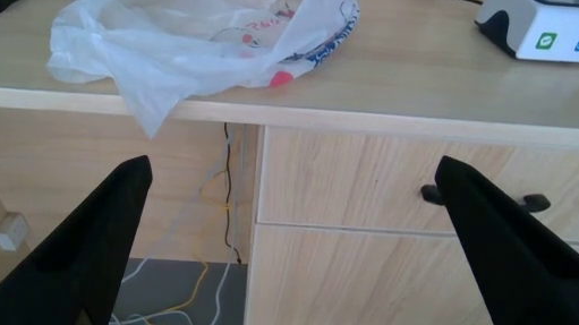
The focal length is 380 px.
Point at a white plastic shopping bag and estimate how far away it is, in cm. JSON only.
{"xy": [209, 28], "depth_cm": 41.4}
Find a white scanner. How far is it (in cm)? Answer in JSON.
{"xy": [547, 17], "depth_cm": 39.5}
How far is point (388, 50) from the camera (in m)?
0.411
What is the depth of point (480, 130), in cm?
32.2
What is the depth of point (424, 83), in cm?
36.2
